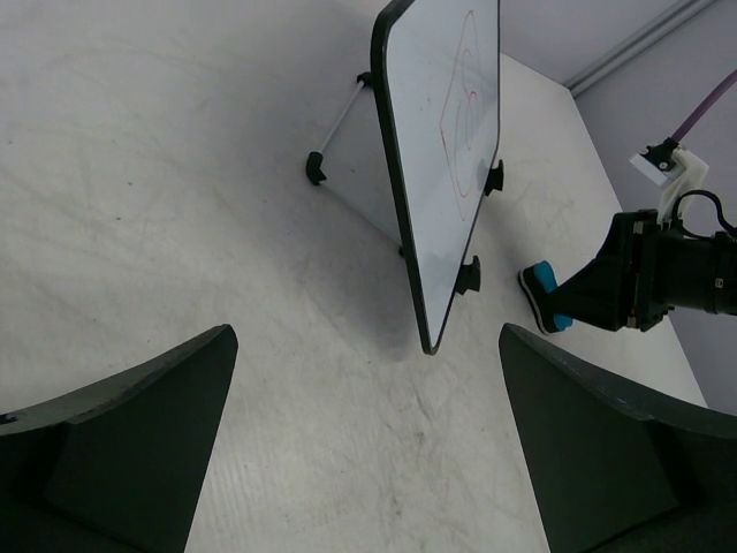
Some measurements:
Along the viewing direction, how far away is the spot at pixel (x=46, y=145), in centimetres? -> 22.7 centimeters
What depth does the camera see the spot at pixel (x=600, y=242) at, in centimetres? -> 65.5 centimeters
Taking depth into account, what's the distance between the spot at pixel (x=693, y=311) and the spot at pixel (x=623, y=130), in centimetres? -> 34.1 centimeters
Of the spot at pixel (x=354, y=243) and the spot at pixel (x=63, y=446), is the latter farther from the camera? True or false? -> false
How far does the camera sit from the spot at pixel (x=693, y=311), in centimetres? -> 73.0 centimeters
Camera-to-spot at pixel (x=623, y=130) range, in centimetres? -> 81.4 centimeters
